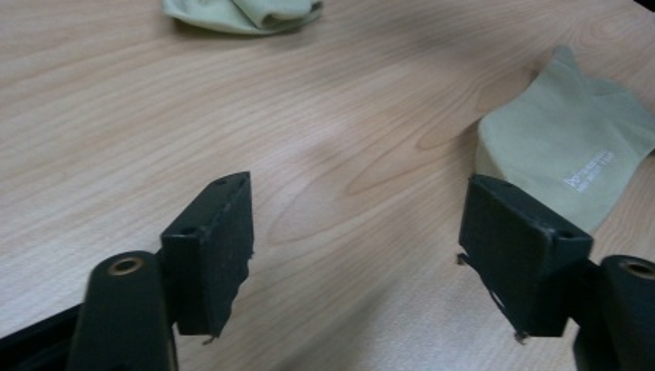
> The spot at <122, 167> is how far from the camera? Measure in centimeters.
12.6 cm.
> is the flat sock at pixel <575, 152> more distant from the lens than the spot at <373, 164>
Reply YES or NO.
YES.
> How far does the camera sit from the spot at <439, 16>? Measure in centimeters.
25.3 cm.
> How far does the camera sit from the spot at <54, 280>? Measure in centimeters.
10.0 cm.
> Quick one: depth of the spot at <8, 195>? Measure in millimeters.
111 mm.
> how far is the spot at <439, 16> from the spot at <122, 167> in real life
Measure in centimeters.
23.9 cm.
